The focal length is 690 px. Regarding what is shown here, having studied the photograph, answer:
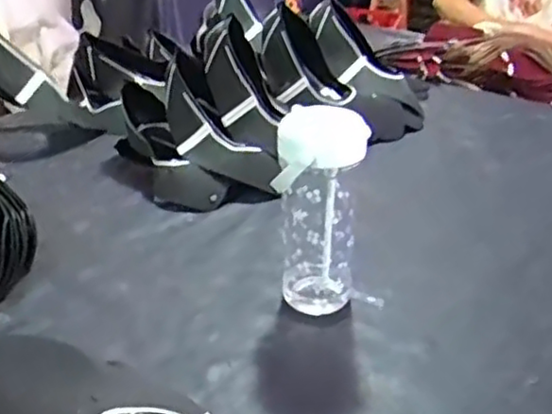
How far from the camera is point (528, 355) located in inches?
26.50

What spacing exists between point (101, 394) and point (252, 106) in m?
0.646

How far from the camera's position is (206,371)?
25.92 inches

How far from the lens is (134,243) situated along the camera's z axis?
0.886 metres

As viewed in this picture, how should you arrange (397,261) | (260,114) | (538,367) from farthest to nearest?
(260,114), (397,261), (538,367)

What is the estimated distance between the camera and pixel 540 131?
119.2 centimetres

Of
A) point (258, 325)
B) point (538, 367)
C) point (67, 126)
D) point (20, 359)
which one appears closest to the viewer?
point (20, 359)

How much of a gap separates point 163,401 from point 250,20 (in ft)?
3.768

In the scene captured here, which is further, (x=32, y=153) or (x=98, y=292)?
(x=32, y=153)

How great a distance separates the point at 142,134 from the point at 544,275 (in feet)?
2.022

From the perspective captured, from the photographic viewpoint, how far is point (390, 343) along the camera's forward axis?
710mm

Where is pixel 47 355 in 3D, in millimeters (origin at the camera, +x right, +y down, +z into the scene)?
(-167, 109, 491)

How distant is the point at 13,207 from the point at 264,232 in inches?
12.53

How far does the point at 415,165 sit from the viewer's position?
1.195 meters

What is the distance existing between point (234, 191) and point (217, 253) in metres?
0.147

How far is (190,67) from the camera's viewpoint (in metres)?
1.034

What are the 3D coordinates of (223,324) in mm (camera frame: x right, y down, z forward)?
(-57, 128, 735)

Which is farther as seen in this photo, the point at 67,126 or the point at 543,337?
the point at 67,126

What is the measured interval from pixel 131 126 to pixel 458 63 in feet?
2.454

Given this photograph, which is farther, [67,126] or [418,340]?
[67,126]

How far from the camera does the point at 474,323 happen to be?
0.725 meters

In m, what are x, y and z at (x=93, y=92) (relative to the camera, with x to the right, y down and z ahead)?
(-0.352, -0.219, 1.331)

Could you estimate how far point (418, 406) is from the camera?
621mm
